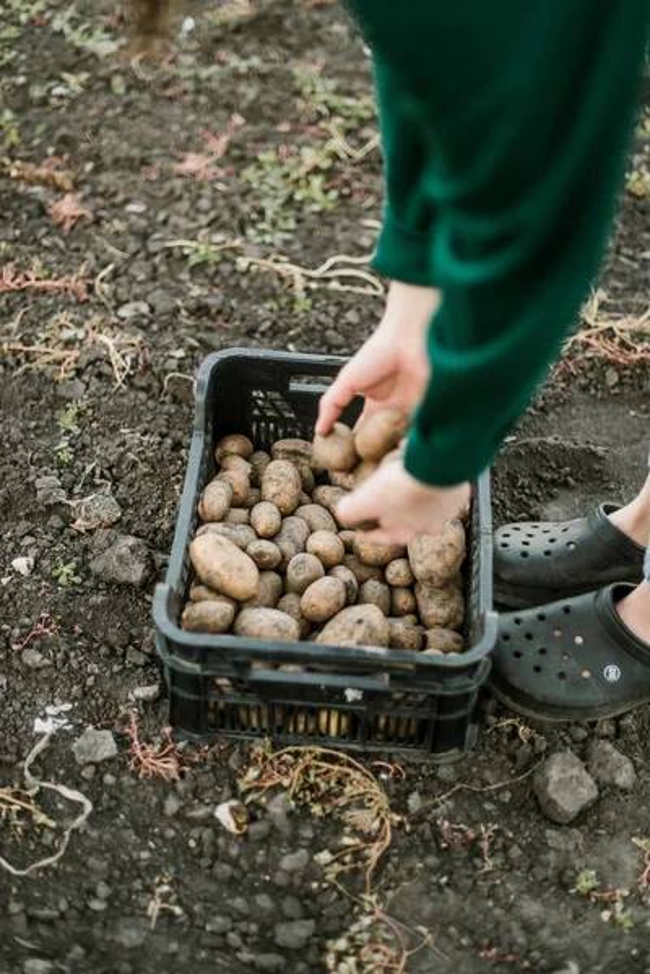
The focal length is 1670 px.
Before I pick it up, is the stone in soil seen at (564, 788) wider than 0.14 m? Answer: No.
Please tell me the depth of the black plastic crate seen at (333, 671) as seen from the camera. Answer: 1.7 m, roughly.
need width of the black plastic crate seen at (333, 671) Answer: Somewhere near 0.4 m.
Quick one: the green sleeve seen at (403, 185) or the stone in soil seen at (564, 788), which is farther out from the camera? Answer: The stone in soil.
